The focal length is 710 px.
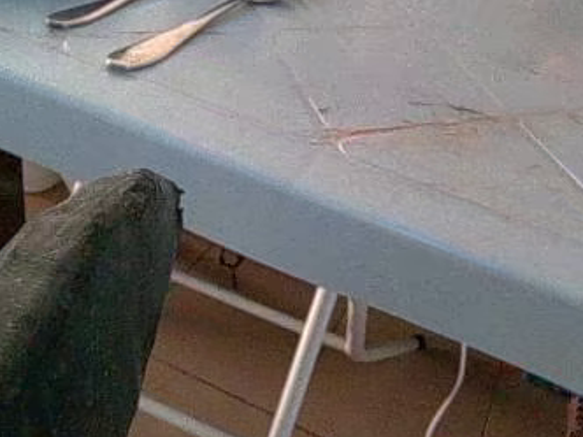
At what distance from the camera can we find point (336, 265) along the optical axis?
29.1 centimetres

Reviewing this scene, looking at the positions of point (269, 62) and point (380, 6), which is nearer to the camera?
point (269, 62)

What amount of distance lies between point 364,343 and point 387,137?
0.928 m

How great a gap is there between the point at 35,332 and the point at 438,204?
0.239 m

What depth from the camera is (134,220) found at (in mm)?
86

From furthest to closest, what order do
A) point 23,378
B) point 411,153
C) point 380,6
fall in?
point 380,6 → point 411,153 → point 23,378

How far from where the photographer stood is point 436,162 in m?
0.316

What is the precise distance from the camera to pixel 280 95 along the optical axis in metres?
0.340

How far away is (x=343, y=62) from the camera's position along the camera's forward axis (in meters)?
0.384

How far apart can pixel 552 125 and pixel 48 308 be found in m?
0.351

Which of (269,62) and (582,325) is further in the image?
(269,62)

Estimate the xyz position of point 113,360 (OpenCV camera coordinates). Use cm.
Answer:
(-1.9, 1.5, 8.1)

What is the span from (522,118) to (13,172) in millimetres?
939

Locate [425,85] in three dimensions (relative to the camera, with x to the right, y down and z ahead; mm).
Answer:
(73, -73, 380)

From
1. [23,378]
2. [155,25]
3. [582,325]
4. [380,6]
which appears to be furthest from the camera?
[380,6]

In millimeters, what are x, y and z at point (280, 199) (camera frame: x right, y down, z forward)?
(-4, -8, 287)

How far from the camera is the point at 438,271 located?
27.5 centimetres

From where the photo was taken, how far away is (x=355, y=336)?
3.815 feet

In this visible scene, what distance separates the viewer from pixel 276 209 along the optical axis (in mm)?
290

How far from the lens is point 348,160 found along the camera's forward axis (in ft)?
0.998

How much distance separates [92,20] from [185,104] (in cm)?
9.0

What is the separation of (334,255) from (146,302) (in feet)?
0.653

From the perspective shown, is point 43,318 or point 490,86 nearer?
point 43,318
